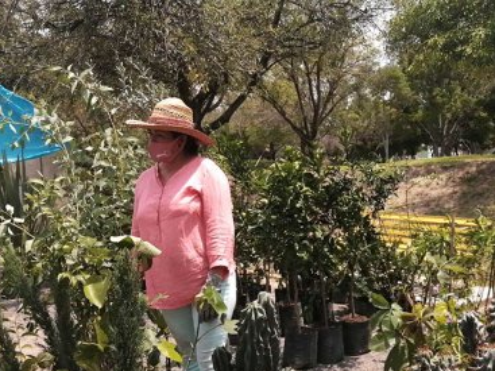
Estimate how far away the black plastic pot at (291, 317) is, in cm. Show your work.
Opposite edges: (287, 303), (287, 336)
Physical size ≈ 27.5 cm
Size in the image = 336 − 303 = 33 px
Focal length ≈ 600 px
Depth = focal length × physical size / size in the image = 600 × 27.5 / 33 = 500.0 cm
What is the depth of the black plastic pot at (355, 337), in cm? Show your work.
Opposite edges: (355, 314), (355, 356)
Physical size ≈ 34.7 cm
Size in the image = 356 − 314 = 42 px
Depth = focal length × physical size / size in the image = 600 × 34.7 / 42 = 495.7 cm
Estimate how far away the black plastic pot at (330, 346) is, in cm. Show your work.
Opposite edges: (330, 324), (330, 364)
Physical size ≈ 31.8 cm
Size in the image = 364 − 324 = 40 px
Depth = focal length × physical size / size in the image = 600 × 31.8 / 40 = 477.0 cm
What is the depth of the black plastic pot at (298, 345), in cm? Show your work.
Opposite edges: (301, 326), (301, 370)
Physical size ≈ 33.6 cm
Size in the image = 370 − 326 = 44 px
Depth = focal length × physical size / size in the image = 600 × 33.6 / 44 = 458.2 cm
